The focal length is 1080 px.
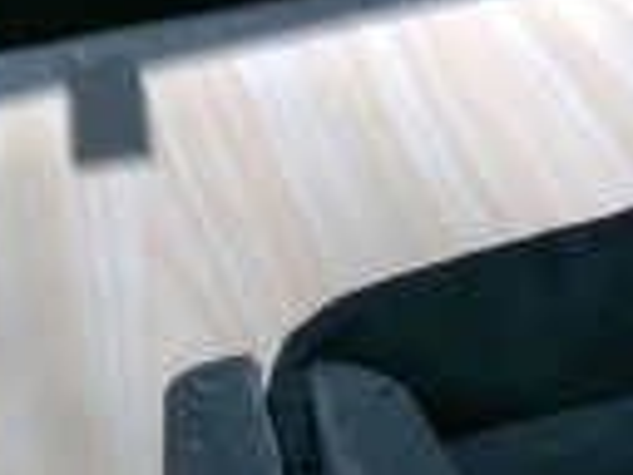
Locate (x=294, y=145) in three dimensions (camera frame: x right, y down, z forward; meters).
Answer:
(-0.007, -0.023, 0.281)

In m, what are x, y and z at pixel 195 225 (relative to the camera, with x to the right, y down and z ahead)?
(-0.030, -0.003, 0.262)

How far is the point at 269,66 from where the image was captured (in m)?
0.305

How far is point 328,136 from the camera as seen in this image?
28.4cm

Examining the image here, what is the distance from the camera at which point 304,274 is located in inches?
9.83

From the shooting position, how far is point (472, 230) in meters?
0.258

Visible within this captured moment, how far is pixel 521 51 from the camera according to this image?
1.006 feet

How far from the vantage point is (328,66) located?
304 millimetres

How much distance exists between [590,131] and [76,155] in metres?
0.130

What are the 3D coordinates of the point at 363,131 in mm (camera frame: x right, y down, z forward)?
(11, -26, 284)

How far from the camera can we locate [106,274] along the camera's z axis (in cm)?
25.0

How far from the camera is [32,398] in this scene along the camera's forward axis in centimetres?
22.5

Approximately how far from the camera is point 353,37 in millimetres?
313
